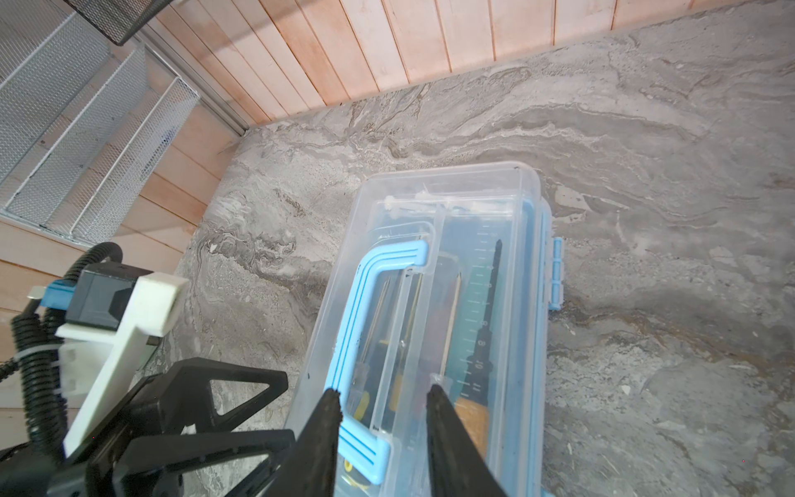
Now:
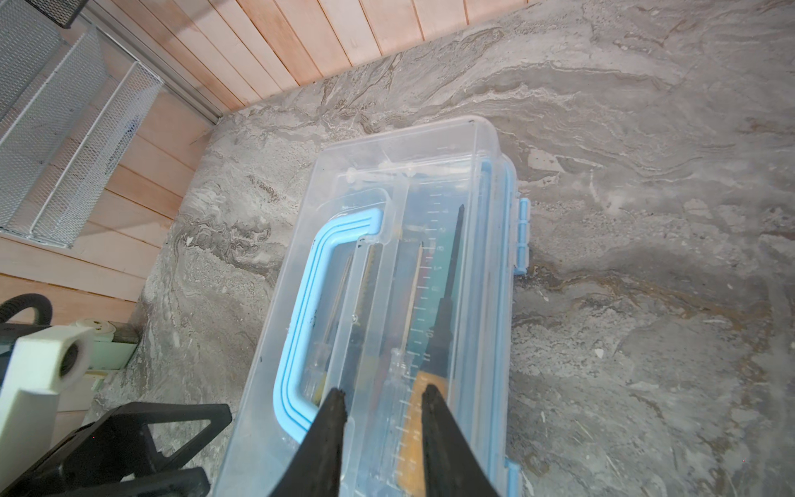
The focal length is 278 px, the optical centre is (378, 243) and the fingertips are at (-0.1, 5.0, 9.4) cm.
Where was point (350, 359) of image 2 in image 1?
[394, 382]
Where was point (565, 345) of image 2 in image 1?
[592, 379]
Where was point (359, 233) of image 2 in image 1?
[406, 263]
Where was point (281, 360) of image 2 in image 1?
[327, 378]
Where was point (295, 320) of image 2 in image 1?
[341, 340]
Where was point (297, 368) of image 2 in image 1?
[344, 388]
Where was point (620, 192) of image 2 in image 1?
[646, 235]
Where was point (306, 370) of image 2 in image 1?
[350, 390]
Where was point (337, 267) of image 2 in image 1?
[383, 292]
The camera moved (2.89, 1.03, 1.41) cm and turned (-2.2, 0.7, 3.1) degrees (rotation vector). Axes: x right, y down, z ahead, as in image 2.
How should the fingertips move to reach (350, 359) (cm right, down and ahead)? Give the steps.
Match in image 1: (394, 382)
Lens distortion: small
Without the rotation = (394, 382) rotated by (2.2, -0.7, -3.1) degrees = (397, 368)
Parallax in x = 397 - 350 = 47 px
Pixels from centre = 397 - 378 = 19 px
Depth = (focal length * move right - pixels from centre * move ahead) / parallax = (278 * 2.89 - 19 * 1.41) / 47 = (803.42 - 26.79) / 47 = 776.63 / 47 = 16.5 cm
Right of the camera ~ -1.7 cm
Down from the camera ~ 6.4 cm
Offset = (right, down, depth) - fingertips = (-1.7, 6.4, 16.5) - (-0.1, 5.0, 9.4) = (-1.6, 1.4, 7.1) cm
Between the fingers? no
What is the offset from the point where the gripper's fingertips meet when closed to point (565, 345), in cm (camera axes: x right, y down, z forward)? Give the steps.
Match in image 1: (592, 379)
Lens distortion: small
Without the rotation = (592, 379) rotated by (2.2, -0.7, -3.1) degrees = (590, 354)
Parallax in x = 590 - 565 = 25 px
Pixels from centre = 590 - 378 = 212 px
Depth = (focal length * move right - pixels from centre * move ahead) / parallax = (278 * 2.89 - 212 * 1.41) / 25 = (803.42 - 298.92) / 25 = 504.5 / 25 = 20.2 cm
Right of the camera ~ 13.7 cm
Down from the camera ~ 7.0 cm
Offset = (right, down, depth) - fingertips = (13.7, 7.0, 20.2) - (-0.1, 5.0, 9.4) = (13.8, 2.0, 10.8) cm
Between the fingers? no
